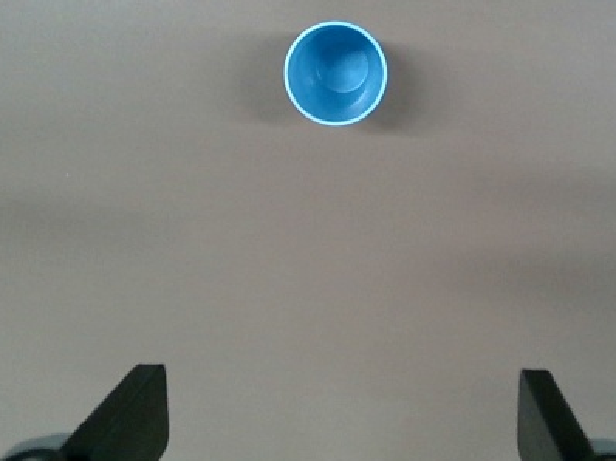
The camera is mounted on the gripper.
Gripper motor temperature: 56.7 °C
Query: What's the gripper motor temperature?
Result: The gripper motor temperature is 56.7 °C.
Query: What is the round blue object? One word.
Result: Cup
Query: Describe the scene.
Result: A camera looks down on a plain greyish surface with a single round, open container near the top. Two dark gripper fingers show at the bottom corners. The rest of the surface is empty apart from soft shadows.
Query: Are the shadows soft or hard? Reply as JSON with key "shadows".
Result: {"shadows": "soft"}
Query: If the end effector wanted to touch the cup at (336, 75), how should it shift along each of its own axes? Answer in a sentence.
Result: That's 3.2 centimetres left, 9.5 centimetres up and 40.2 centimetres forward.
